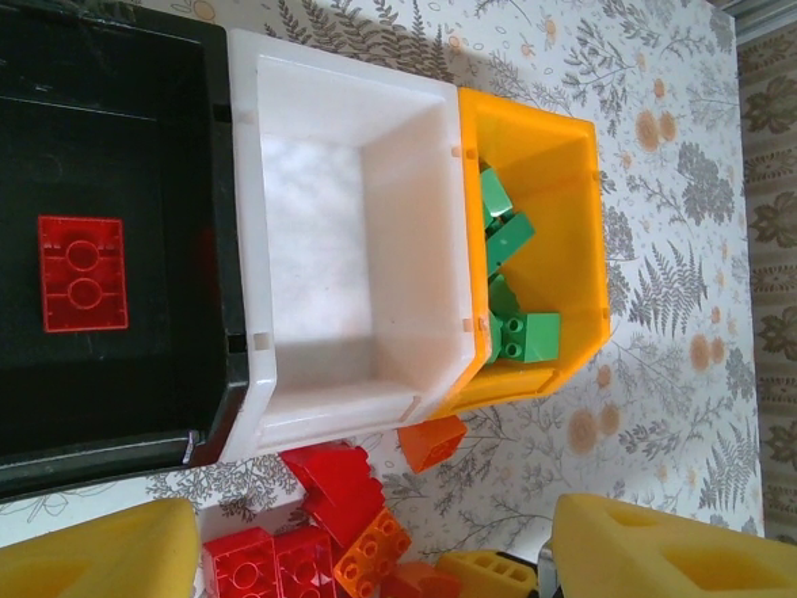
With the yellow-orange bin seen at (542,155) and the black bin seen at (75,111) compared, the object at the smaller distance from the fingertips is the black bin.
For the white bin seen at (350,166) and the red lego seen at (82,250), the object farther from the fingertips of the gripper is the white bin.
